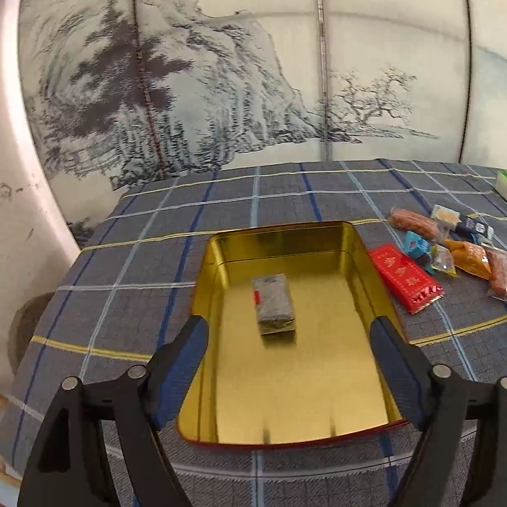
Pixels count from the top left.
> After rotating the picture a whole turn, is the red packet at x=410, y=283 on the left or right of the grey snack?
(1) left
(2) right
2
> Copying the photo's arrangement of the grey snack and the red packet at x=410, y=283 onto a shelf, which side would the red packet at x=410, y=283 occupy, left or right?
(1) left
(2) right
2
